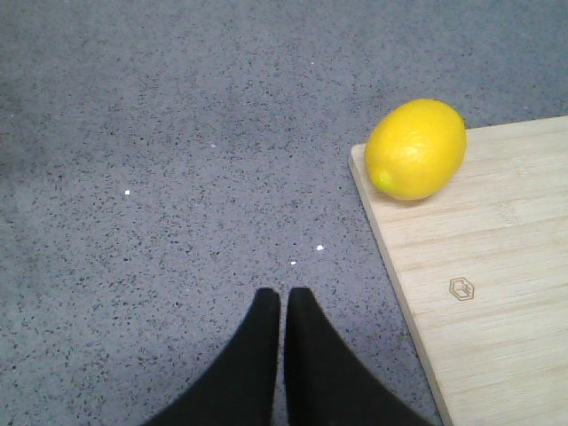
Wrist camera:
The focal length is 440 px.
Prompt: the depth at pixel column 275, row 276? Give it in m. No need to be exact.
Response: 0.32

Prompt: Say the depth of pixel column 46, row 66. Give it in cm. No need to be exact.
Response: 44

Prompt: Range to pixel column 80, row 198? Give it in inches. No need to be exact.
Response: 14

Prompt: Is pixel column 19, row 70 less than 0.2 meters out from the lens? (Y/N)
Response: N.

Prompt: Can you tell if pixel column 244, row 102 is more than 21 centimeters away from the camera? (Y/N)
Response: Y.

